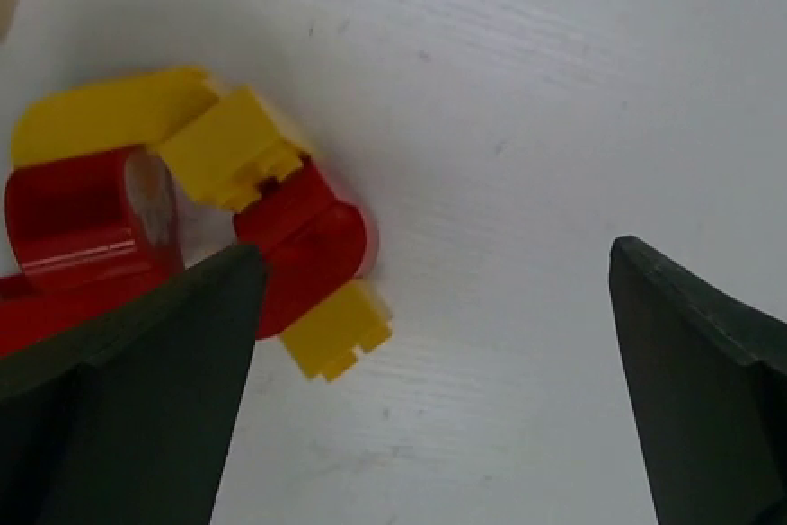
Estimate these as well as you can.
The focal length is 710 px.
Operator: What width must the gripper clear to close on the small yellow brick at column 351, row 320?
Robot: Roughly 0.8 in.
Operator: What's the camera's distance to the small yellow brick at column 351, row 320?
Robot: 9.3 in or so.
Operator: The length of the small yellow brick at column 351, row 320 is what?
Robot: About 1.3 in.
